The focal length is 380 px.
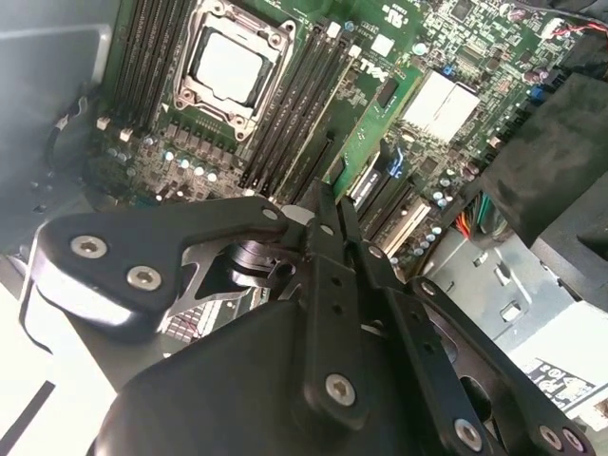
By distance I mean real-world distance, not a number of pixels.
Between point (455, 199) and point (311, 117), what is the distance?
14.4cm

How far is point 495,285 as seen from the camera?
0.888 ft

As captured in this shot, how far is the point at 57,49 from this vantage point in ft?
0.79

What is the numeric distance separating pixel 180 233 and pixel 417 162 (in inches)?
10.70

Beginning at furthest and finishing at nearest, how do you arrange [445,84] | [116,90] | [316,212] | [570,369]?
1. [116,90]
2. [445,84]
3. [570,369]
4. [316,212]

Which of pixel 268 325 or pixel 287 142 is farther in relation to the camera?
pixel 287 142

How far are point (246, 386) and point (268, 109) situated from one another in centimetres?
27.3

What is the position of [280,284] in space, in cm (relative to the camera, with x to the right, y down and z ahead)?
(-0.7, 1.8, 11.6)

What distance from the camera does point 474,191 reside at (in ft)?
1.02

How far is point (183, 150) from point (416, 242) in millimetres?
232

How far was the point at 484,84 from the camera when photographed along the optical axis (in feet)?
0.94

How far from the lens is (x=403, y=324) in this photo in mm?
91

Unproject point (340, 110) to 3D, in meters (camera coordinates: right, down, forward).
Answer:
(0.031, -0.093, 0.306)

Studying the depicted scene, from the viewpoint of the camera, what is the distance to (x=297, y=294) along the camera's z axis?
0.317ft

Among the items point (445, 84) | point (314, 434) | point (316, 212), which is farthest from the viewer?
point (445, 84)

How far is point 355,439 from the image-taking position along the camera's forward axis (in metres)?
0.07

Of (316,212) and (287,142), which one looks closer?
(316,212)

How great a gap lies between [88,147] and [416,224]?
0.989 feet

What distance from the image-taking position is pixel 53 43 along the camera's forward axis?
0.23 meters

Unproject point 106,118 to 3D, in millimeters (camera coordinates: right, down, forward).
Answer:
(-162, -89, 310)

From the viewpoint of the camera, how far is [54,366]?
77mm

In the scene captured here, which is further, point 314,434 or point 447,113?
point 447,113

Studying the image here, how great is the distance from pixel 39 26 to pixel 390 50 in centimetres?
22.8
